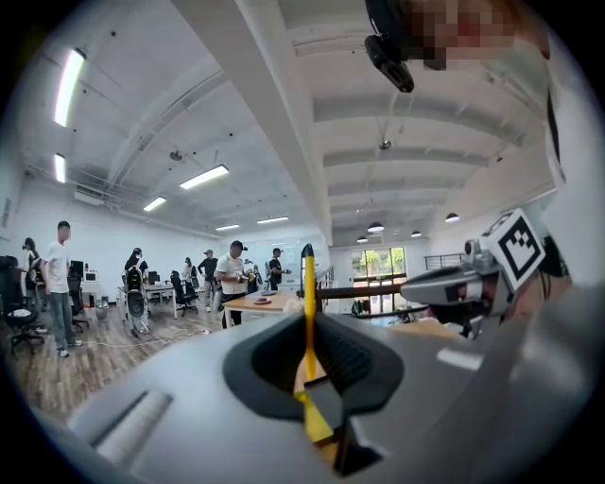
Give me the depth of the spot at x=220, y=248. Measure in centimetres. 583.2 cm or so.
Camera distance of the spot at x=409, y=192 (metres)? Close to 4.587 m.
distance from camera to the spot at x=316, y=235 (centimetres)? The camera is 569.8 cm from the spot at x=316, y=235.
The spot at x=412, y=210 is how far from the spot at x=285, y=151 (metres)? approx 6.917 m
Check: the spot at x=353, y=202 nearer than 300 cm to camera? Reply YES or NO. NO
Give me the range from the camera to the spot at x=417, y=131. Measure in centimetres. Roughly 215.8 cm from the viewpoint.
